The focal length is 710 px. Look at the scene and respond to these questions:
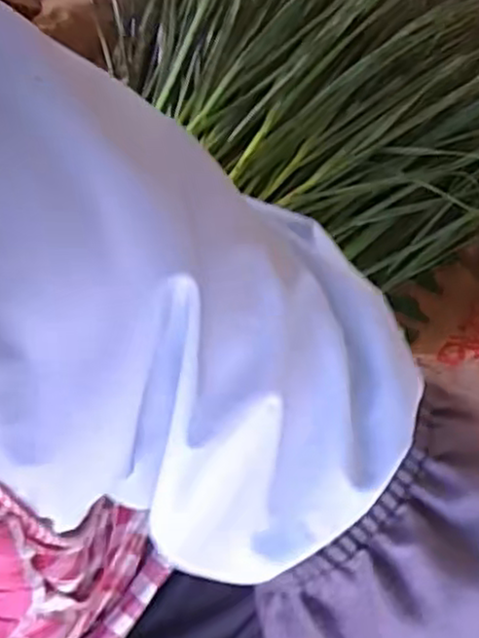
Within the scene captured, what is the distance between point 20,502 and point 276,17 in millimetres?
740

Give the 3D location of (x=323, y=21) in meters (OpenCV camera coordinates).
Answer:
(0.098, -0.346, 0.796)

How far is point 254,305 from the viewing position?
17.5 cm

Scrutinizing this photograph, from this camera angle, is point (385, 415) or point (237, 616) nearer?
point (385, 415)

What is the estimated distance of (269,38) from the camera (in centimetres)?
79.7

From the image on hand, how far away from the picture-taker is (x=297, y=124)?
760 mm

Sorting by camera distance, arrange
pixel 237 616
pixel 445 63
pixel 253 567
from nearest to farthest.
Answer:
1. pixel 253 567
2. pixel 237 616
3. pixel 445 63

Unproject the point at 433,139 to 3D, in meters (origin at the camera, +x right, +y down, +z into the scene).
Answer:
(0.226, -0.208, 0.798)

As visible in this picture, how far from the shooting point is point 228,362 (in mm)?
176

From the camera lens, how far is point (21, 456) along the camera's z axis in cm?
17.1

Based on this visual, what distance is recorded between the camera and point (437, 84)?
2.677 feet

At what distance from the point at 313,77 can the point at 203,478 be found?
2.172 feet

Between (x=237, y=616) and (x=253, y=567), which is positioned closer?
(x=253, y=567)

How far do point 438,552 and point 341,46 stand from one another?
692 mm

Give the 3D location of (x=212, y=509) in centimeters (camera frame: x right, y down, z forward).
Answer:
(-0.6, 5.0, 19.5)

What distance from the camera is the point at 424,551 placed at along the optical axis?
205mm

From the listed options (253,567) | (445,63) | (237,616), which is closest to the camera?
(253,567)

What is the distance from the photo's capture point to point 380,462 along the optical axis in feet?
0.65

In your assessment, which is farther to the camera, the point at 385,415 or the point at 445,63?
the point at 445,63

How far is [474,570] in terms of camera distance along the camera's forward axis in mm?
202

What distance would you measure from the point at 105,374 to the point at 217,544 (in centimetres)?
6.2

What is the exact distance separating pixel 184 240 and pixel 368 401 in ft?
0.24

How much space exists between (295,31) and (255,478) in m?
0.72
